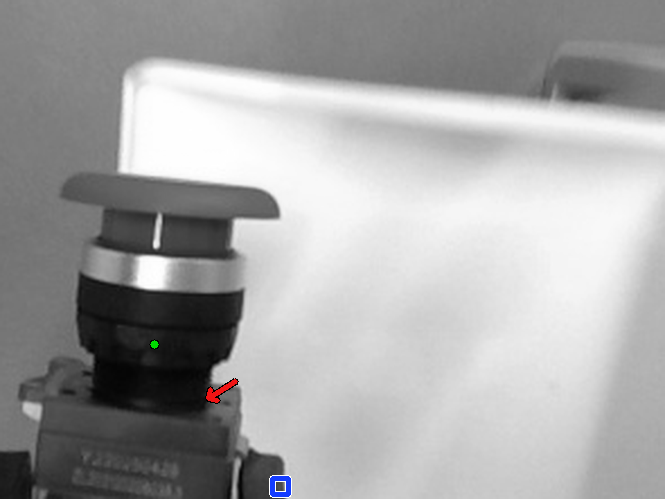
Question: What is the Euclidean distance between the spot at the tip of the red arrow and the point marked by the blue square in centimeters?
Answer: 2.2

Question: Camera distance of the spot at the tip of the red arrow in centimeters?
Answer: 15.9

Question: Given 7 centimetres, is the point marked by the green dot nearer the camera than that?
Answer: No.

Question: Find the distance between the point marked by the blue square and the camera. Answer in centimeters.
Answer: 14.6

